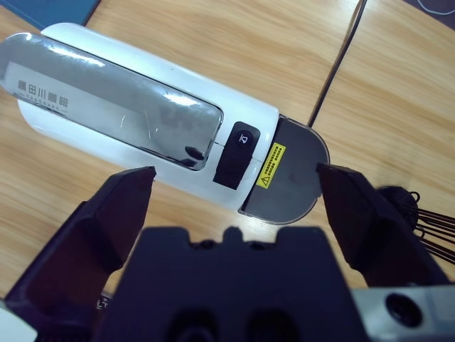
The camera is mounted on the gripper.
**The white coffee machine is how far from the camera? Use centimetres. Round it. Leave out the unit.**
15

